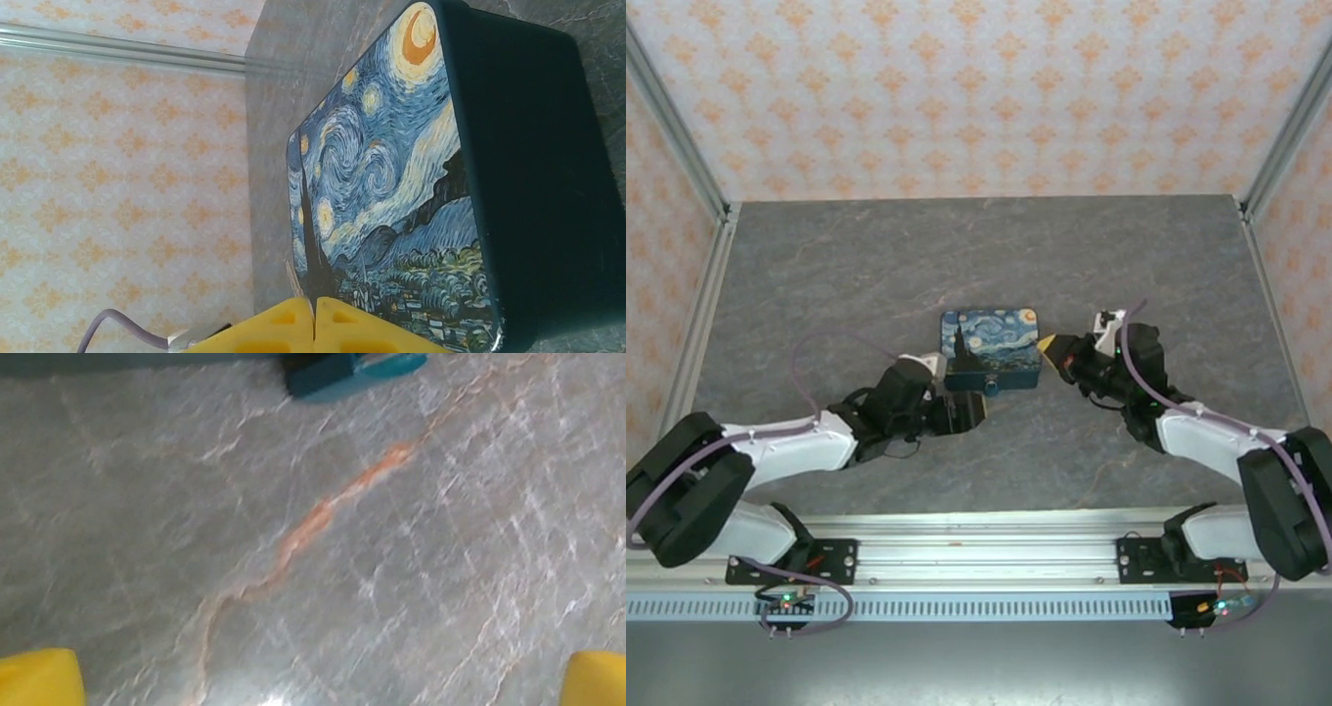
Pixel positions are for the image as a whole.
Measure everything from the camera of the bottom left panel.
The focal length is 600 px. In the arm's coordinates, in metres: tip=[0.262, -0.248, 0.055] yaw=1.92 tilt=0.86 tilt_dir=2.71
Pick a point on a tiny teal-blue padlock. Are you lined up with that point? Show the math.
Tiny teal-blue padlock: at (359, 363)
Going straight down, the gripper lands at: (191, 638)
Offset right in the image ≈ 0.023 m
Offset up in the image ≈ 0.059 m
Image right, in the arm's axes = (cos(yaw), sin(yaw)) = (cos(1.92), sin(1.92)) = (-0.342, 0.940)
Image up, in the arm's axes = (-sin(yaw), cos(yaw)) = (-0.940, -0.342)
Move = offset right · image right + offset up · image up = 0.023 · (-0.342, 0.940) + 0.059 · (-0.940, -0.342) = (-0.063, 0.001) m
Goal = tip + move = (0.262, -0.248) + (-0.063, 0.001) = (0.199, -0.247) m
Distance to move = √((-0.063)² + 0.001²) = 0.063 m
Lined up (within 0.02 m)? 0.063 ≥ 0.02, so no
